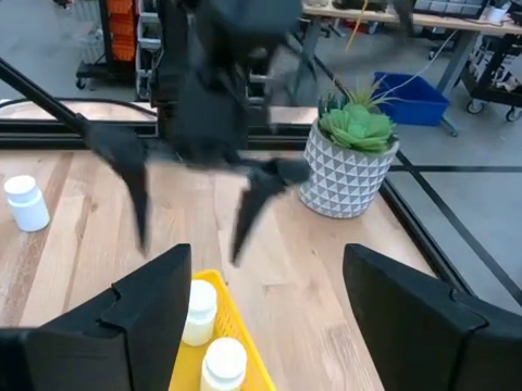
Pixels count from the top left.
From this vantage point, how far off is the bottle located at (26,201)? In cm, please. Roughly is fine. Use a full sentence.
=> From where the picture was taken, the bottle located at (26,201) is about 45 cm away.
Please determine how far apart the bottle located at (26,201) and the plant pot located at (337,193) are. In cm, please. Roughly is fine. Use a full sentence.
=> The direct distance between the bottle located at (26,201) and the plant pot located at (337,193) works out to 43 cm.
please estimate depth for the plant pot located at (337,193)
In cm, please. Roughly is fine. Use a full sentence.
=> In camera coordinates, the plant pot located at (337,193) has a depth of 52 cm.
